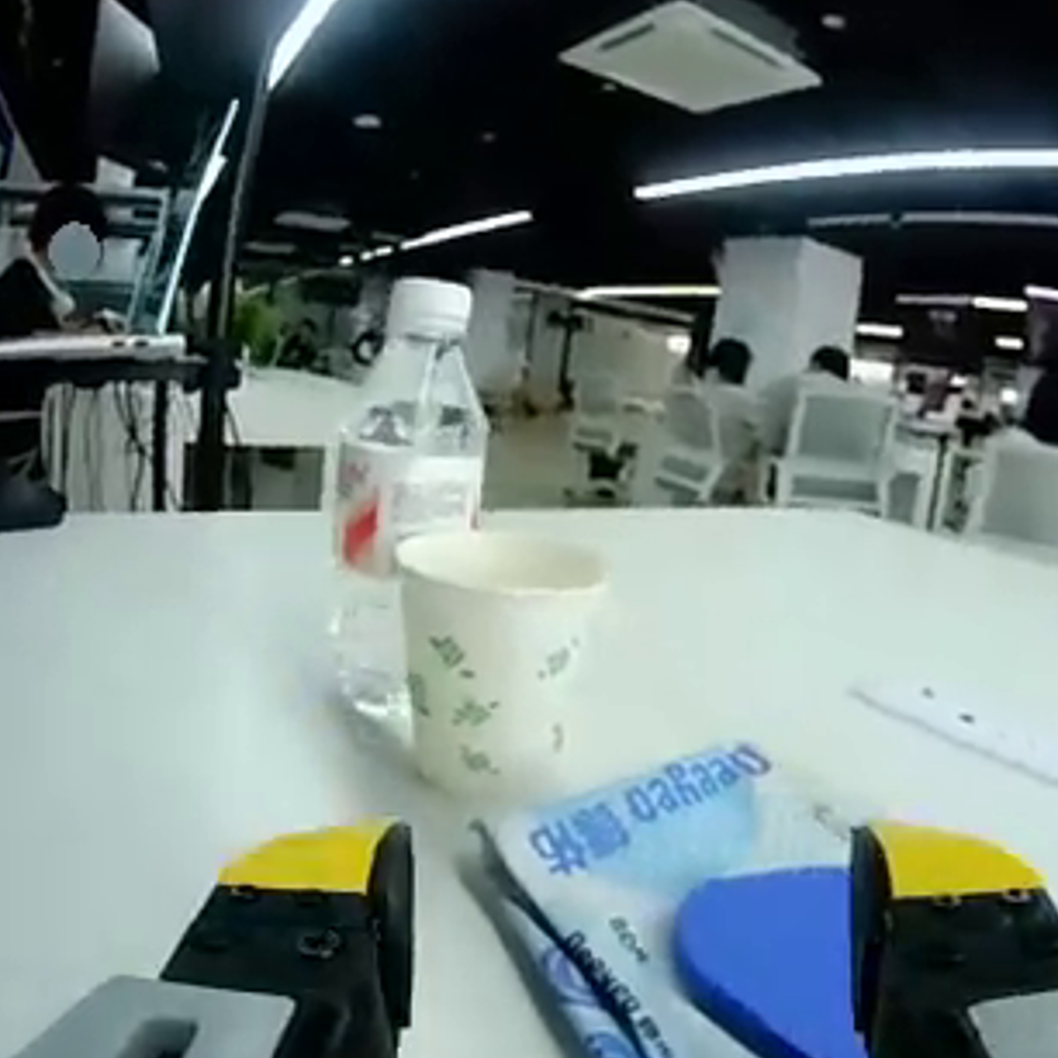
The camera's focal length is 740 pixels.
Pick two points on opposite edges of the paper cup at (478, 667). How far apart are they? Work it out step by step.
Actual size ≈ 5.6 cm
Edge pixels: (409, 667), (579, 667)
Size in the image = 579 - 409 = 170 px
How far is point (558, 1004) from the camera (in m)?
0.15
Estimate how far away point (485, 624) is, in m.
0.22
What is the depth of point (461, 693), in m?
0.23
